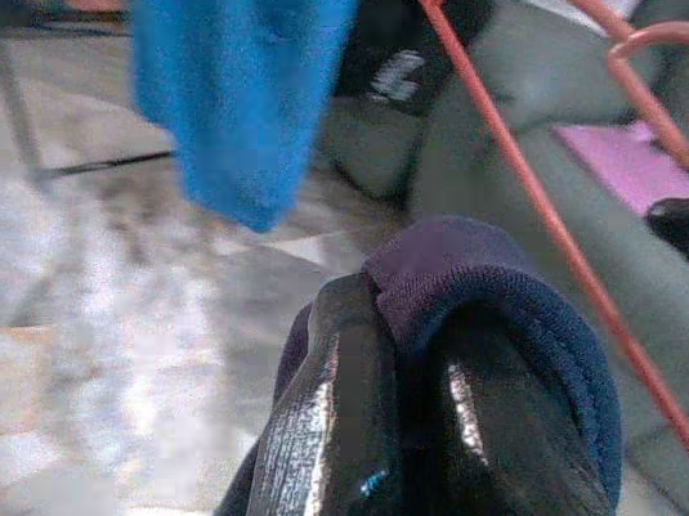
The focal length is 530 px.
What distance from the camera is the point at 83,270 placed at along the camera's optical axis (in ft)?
3.351

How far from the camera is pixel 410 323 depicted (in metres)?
0.068

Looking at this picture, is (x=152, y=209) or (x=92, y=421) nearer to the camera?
(x=92, y=421)

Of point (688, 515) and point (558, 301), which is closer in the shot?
point (558, 301)

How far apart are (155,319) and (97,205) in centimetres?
34.4

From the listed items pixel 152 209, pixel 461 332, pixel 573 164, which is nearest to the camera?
pixel 461 332

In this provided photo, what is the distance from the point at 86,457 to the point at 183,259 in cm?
43.1

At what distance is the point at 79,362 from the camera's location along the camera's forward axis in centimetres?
89.0

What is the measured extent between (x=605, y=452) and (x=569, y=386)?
0.012 metres

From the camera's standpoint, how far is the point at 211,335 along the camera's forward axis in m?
0.978

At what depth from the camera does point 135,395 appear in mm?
869

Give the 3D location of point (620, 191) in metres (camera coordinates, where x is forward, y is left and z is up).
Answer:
(0.896, -0.481, 0.117)

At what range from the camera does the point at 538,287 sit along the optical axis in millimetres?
67

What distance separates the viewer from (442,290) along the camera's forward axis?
2.64 inches

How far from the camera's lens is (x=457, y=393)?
6.0cm

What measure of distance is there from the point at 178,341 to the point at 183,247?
0.244 metres

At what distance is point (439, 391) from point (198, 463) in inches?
33.21

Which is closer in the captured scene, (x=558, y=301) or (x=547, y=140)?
(x=558, y=301)

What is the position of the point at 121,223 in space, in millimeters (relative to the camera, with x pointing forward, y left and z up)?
(1133, 473, 73)

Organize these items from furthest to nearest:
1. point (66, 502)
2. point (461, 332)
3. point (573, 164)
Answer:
1. point (573, 164)
2. point (66, 502)
3. point (461, 332)

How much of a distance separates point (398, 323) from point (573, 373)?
0.025 metres

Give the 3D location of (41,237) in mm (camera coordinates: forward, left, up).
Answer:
(1059, 599, 40)

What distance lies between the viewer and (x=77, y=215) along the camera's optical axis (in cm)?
112.0
